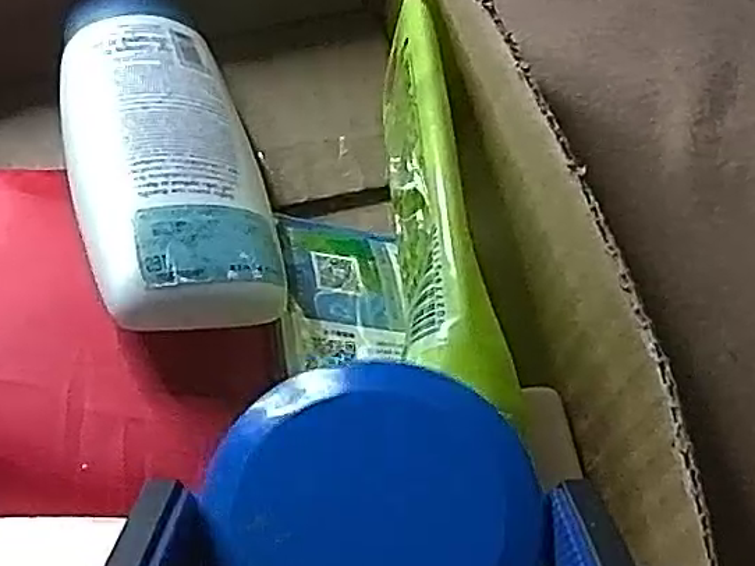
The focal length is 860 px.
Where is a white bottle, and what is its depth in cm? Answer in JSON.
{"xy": [162, 170], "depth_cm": 18.6}
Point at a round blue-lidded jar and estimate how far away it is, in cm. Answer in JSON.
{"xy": [362, 498], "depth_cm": 10.4}
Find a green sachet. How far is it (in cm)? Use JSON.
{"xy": [343, 287], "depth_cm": 20.2}
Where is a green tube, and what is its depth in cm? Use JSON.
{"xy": [433, 204], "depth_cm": 17.8}
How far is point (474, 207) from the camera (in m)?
0.221
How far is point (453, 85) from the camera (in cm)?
22.1
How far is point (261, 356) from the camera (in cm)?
18.0
